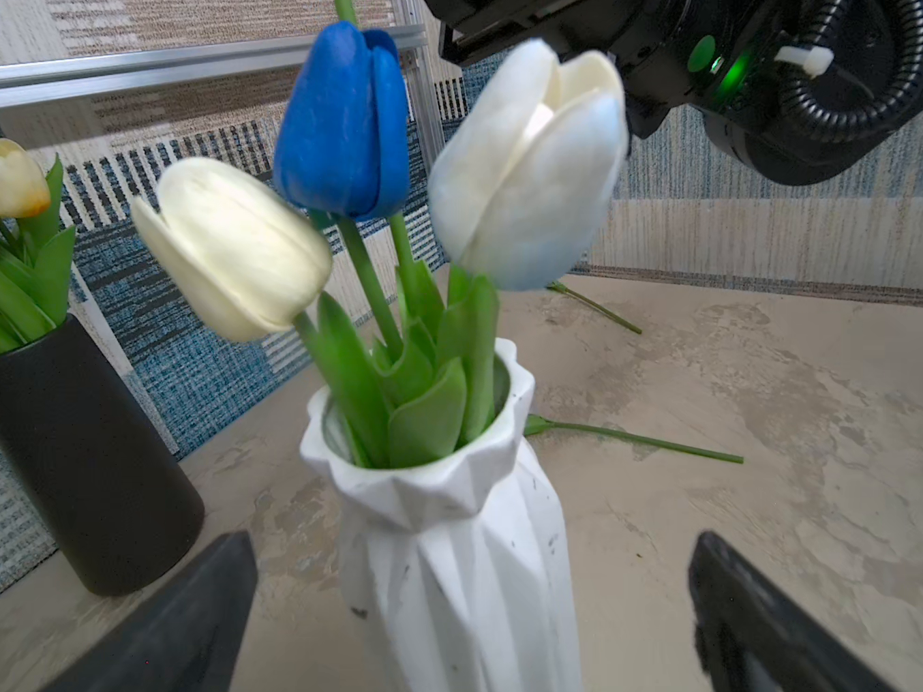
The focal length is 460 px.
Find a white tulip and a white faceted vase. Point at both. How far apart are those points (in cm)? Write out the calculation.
White tulip: pixel (485, 208), depth ≈ 8.7 cm
White faceted vase: pixel (453, 558), depth ≈ 12.5 cm
Gap in the image plane ≈ 8.3 cm
Depth gap = 12.5 - 8.7 = 3.8 cm
Distance = sqrt(gap in the image plane^2 + depth gap^2) = sqrt(8.3^2 + 3.8^2) = 9.1 cm
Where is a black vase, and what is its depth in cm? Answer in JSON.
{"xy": [108, 487], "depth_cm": 35.9}
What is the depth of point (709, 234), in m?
0.670
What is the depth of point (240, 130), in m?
0.592
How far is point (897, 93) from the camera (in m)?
0.182
